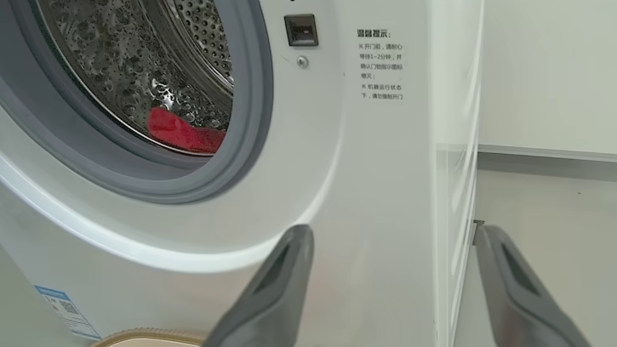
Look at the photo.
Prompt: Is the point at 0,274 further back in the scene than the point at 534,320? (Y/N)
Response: Y

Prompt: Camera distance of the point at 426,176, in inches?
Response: It's 11.6 inches away.

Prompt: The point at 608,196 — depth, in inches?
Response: Depth: 30.4 inches.

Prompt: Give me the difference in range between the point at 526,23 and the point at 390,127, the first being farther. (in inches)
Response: 16.8 inches, approximately.

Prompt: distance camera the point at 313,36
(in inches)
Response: The camera is 11.7 inches from the point at 313,36.

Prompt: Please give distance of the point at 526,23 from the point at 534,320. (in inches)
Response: Around 30.6 inches.

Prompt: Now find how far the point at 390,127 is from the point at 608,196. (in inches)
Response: I get 29.3 inches.

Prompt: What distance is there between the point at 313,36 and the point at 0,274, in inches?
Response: Roughly 36.1 inches.

